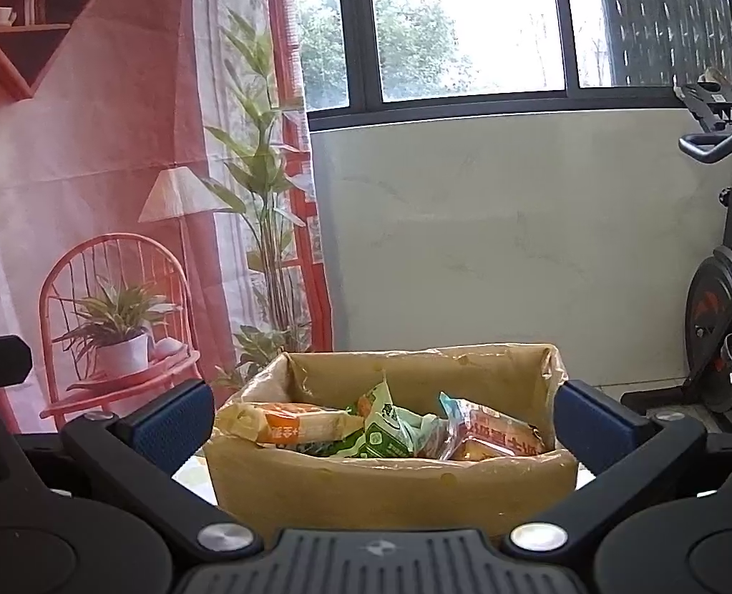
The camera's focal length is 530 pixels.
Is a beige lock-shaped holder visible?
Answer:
Nope.
is the printed room backdrop at (64, 150) behind pixel (731, 52) depth-wise
It may not be in the frame, in which case answer "unknown".
Answer:
Nope.
